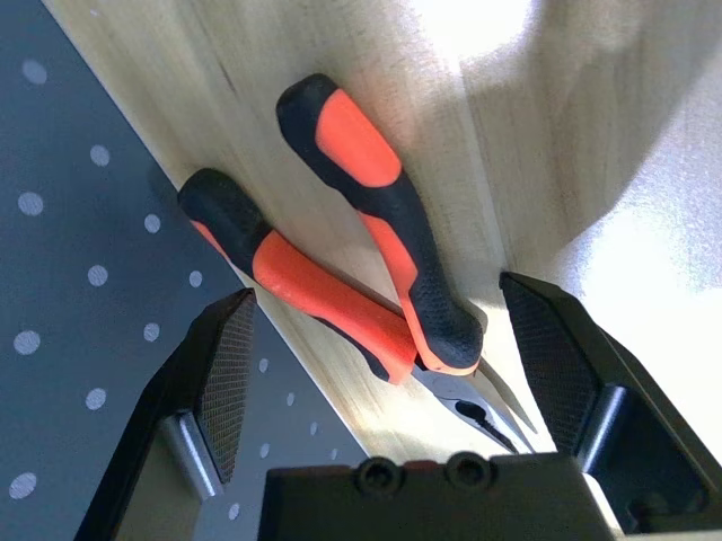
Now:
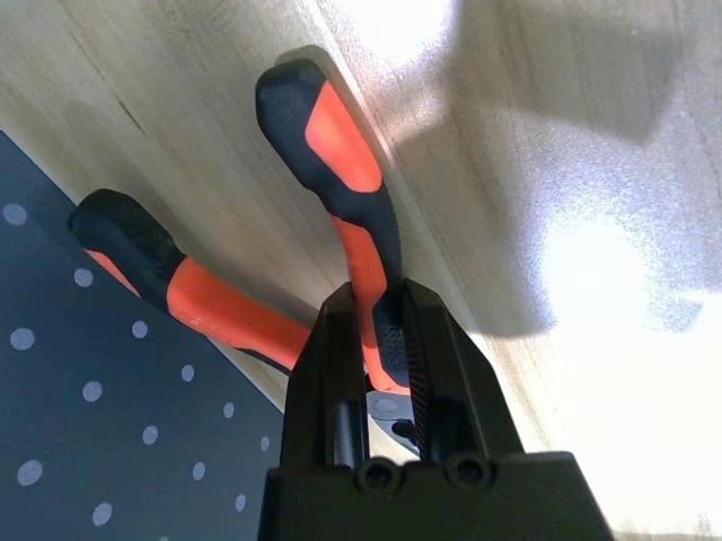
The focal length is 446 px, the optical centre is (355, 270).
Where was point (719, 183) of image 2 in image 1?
out of view
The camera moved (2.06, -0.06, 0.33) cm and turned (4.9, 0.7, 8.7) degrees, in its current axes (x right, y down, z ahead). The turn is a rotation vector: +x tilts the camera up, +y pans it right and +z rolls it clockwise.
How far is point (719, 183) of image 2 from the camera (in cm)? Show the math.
Same point in image 1: out of view, so can't triangulate
Depth by eye ≈ 9.8 cm
